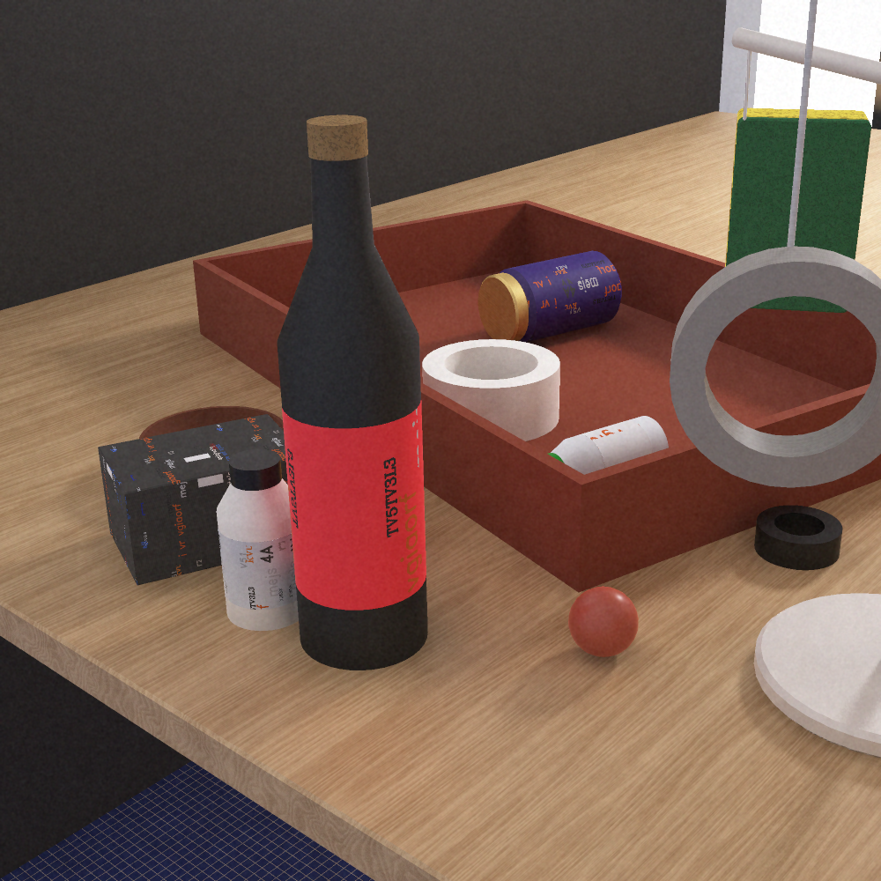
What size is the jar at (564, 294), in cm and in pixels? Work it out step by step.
Real size ~ 13.8 cm
Edge pixels: (479, 313), (620, 282)
Apparent size = sqrt((620 - 479)**2 + (313 - 282)**2) = 144 px
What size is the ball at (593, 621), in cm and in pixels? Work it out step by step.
Real size ~ 3.9 cm
Edge pixels: (568, 621), (638, 621)
Apparent size = 638 - 568 = 70 px
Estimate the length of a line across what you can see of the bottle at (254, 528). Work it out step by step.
Real size ~ 10.9 cm
Edge pixels: (248, 450), (262, 630)
Apparent size = sqrt((262 - 248)**2 + (630 - 450)**2) = 181 px
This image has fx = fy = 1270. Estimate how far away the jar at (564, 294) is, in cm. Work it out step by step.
Distance = focal length * real size / apparent size = 1270 * 13.8 / 144 = 121.7 cm
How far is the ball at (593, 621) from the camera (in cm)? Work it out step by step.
Distance = focal length * real size / apparent size = 1270 * 3.9 / 70 = 70.8 cm
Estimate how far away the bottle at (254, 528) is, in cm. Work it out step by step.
Distance = focal length * real size / apparent size = 1270 * 10.9 / 181 = 76.5 cm
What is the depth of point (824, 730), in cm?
65.1
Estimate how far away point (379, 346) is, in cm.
64.9
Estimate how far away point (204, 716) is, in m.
0.685
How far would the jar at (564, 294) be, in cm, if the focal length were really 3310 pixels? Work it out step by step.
Distance = focal length * real size / apparent size = 3310 * 13.8 / 144 = 317.2 cm
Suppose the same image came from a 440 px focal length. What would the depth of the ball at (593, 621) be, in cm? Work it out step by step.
Distance = focal length * real size / apparent size = 440 * 3.9 / 70 = 24.5 cm
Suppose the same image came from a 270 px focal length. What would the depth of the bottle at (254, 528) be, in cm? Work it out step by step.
Distance = focal length * real size / apparent size = 270 * 10.9 / 181 = 16.3 cm
